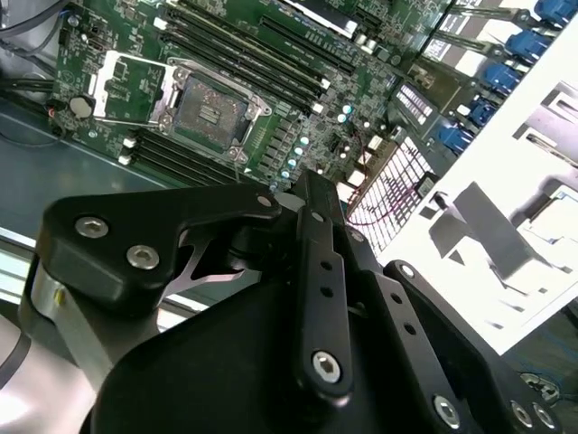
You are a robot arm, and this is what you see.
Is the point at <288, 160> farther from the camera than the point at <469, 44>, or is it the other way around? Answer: point at <288, 160>
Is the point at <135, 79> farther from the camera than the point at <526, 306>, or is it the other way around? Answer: point at <526, 306>
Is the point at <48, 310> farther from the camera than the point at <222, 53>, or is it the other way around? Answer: point at <222, 53>
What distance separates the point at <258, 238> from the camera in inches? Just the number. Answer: 4.4
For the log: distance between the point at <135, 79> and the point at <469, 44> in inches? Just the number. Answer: 11.0
